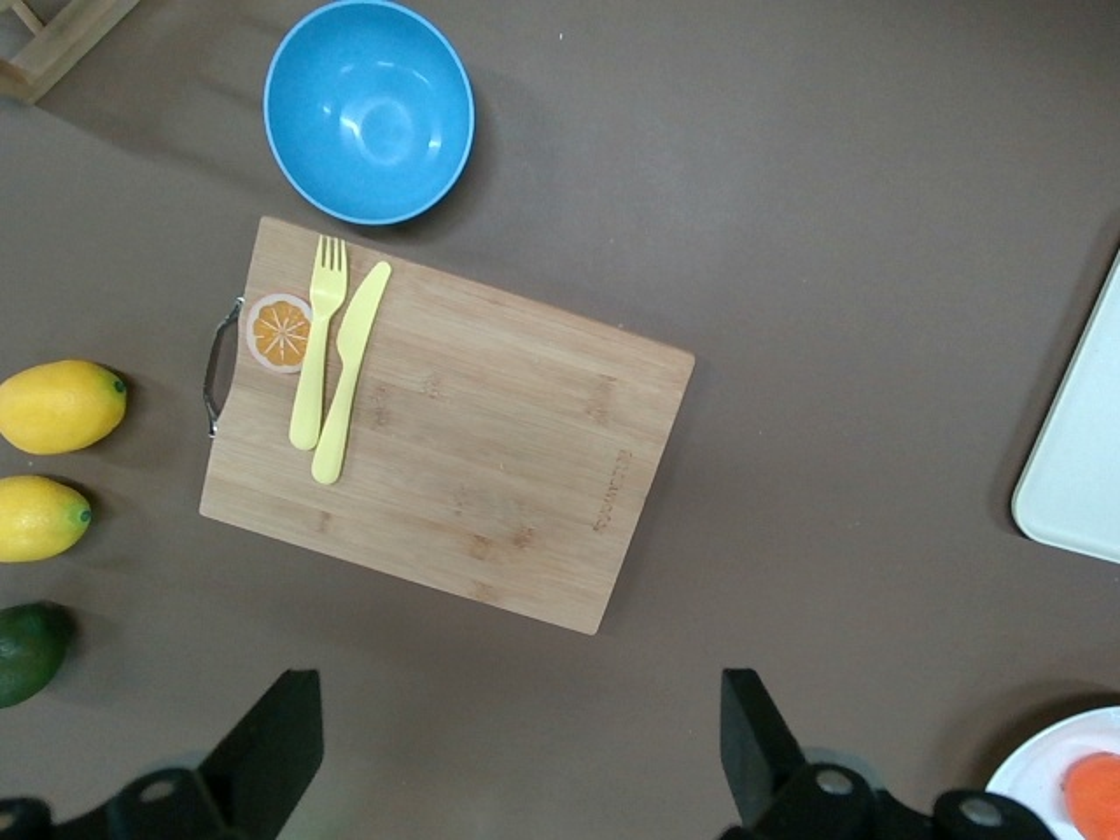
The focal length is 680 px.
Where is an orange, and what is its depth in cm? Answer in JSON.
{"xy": [277, 315], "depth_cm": 49.5}
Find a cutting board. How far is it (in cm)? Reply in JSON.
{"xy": [511, 424], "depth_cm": 51.0}
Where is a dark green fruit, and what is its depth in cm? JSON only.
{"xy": [37, 630], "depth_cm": 52.3}
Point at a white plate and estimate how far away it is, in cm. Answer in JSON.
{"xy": [1033, 774], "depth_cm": 57.0}
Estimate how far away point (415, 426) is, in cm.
51.2
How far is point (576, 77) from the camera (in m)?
0.473
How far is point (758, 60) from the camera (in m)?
0.469
